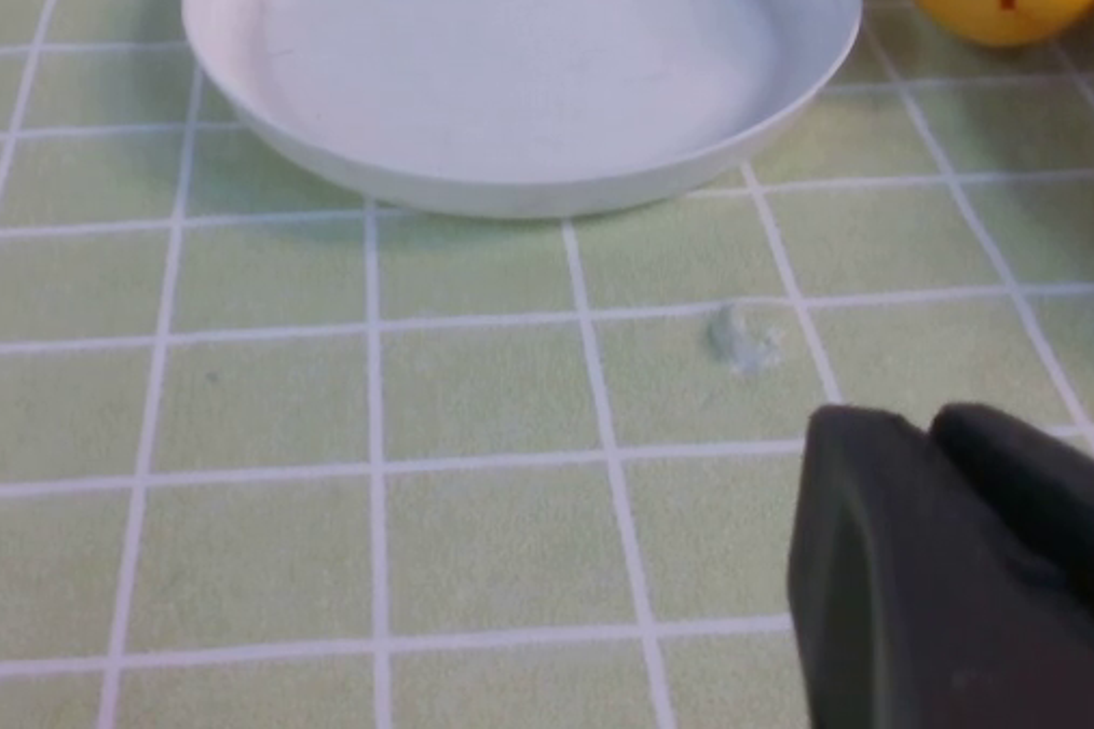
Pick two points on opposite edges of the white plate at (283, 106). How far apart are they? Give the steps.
Real size ~ 17.8 cm
Opposite edges: (184, 21), (859, 21)
Size in pixels = 859 - 184 = 675 px
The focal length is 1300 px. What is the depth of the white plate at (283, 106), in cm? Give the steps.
Distance = focal length * real size / size in pixels = 1300 * 17.8 / 675 = 34.3 cm
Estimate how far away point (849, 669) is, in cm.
7.3
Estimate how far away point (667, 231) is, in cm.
31.4
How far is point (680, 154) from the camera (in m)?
0.332
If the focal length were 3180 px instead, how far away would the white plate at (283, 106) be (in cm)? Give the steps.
Distance = focal length * real size / size in pixels = 3180 * 17.8 / 675 = 83.9 cm
